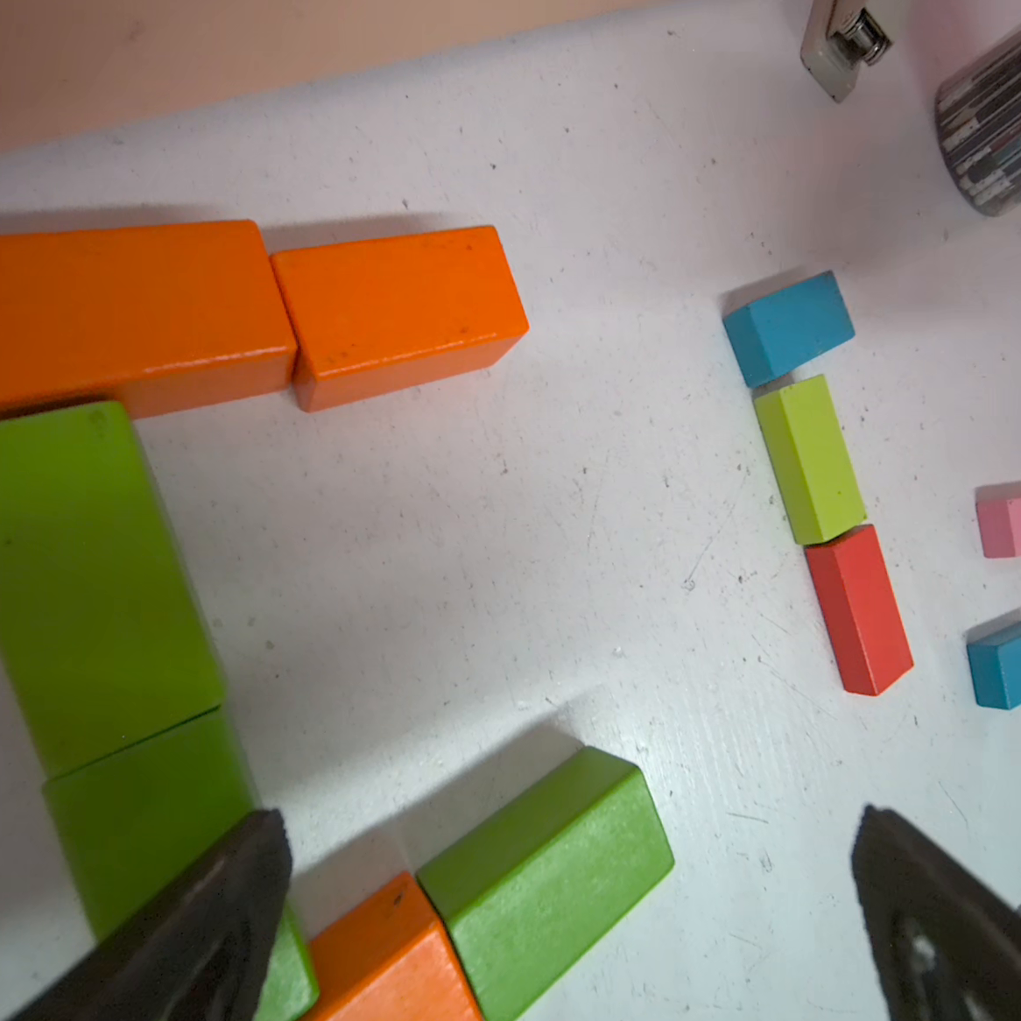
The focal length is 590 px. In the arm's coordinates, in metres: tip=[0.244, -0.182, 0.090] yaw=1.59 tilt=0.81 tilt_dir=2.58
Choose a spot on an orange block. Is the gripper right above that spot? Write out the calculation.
Orange block: pixel (144, 318)
Spot straight below the gripper: (427, 757)
Offset right in the image ~ -0.070 m
Offset up in the image ~ 0.088 m
Image right, in the arm's axes = (cos(yaw), sin(yaw)) = (cos(1.59), sin(1.59)) = (-0.019, 1.000)
Image up, in the arm's axes = (-sin(yaw), cos(yaw)) = (-1.000, -0.019)
Move = offset right * image right + offset up * image up = -0.070 * (-0.019, 1.000) + 0.088 * (-1.000, -0.019) = (-0.087, -0.072) m
Goal = tip + move = (0.244, -0.182) + (-0.087, -0.072) = (0.157, -0.254) m
Length of the move = sqrt((-0.087)**2 + (-0.072)**2) = 0.113 m
Lined up (within 0.02 m)? 0.113 >= 0.02, so no
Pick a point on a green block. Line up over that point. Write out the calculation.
Green block: pixel (565, 858)
Spot straight below the gripper: (427, 757)
Offset right in the image ~ 0.027 m
Offset up in the image ~ -0.021 m
Image right, in the arm's axes = (cos(yaw), sin(yaw)) = (cos(1.59), sin(1.59)) = (-0.019, 1.000)
Image up, in the arm's axes = (-sin(yaw), cos(yaw)) = (-1.000, -0.019)
Move = offset right * image right + offset up * image up = 0.027 * (-0.019, 1.000) + (-0.021) * (-1.000, -0.019) = (0.020, 0.027) m
Goal = tip + move = (0.244, -0.182) + (0.020, 0.027) = (0.264, -0.155) m
Length of the move = sqrt(0.020**2 + 0.027**2) = 0.034 m
Already lined up (within 0.02 m)? 0.034 >= 0.02, so no
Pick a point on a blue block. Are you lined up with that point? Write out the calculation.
Blue block: pixel (786, 326)
Spot straight below the gripper: (427, 757)
Offset right in the image ~ 0.131 m
Offset up in the image ~ 0.142 m
Image right, in the arm's axes = (cos(yaw), sin(yaw)) = (cos(1.59), sin(1.59)) = (-0.019, 1.000)
Image up, in the arm's axes = (-sin(yaw), cos(yaw)) = (-1.000, -0.019)
Move = offset right * image right + offset up * image up = 0.131 * (-0.019, 1.000) + 0.142 * (-1.000, -0.019) = (-0.144, 0.128) m
Goal = tip + move = (0.244, -0.182) + (-0.144, 0.128) = (0.100, -0.054) m
Length of the move = sqrt((-0.144)**2 + 0.128**2) = 0.193 m
Lined up (within 0.02 m)? 0.193 >= 0.02, so no
